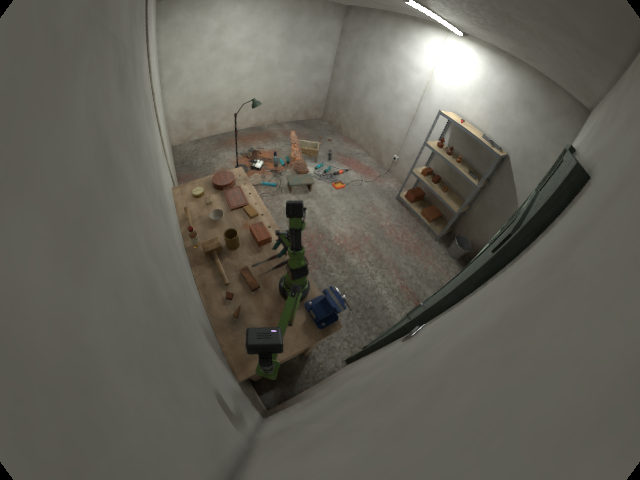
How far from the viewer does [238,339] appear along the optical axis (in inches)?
41.35

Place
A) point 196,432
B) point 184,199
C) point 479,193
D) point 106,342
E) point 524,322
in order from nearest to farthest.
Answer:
1. point 106,342
2. point 524,322
3. point 196,432
4. point 184,199
5. point 479,193

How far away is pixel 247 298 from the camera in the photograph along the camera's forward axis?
3.916 feet

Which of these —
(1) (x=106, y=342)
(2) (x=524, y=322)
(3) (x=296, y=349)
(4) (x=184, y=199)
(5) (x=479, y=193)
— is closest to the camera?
(1) (x=106, y=342)

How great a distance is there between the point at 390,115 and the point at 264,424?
3.98 m

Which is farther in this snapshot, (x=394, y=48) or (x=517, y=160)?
(x=394, y=48)

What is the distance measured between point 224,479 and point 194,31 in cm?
418.4

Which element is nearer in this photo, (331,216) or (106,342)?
(106,342)

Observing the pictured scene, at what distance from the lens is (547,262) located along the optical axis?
0.797ft

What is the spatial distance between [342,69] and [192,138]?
305.9 centimetres

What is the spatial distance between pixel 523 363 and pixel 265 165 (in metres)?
3.56

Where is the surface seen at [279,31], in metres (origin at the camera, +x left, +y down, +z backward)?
(0.665, -3.423, -2.740)

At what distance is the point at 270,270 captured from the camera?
1.31m

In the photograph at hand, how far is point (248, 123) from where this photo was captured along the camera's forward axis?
3926 millimetres

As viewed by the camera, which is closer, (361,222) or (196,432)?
(196,432)

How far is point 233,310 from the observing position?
3.729 feet

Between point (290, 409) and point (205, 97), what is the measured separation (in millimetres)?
4189

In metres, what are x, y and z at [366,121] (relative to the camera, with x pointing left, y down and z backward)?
(-0.826, -2.104, -3.752)

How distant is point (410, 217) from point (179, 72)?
413.7 centimetres

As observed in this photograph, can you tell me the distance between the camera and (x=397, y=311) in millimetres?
2259

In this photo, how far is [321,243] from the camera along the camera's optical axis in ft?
8.60

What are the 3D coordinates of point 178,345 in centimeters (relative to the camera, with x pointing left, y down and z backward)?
(29.6, 22.1, -39.5)

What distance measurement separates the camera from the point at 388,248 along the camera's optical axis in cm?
275.3
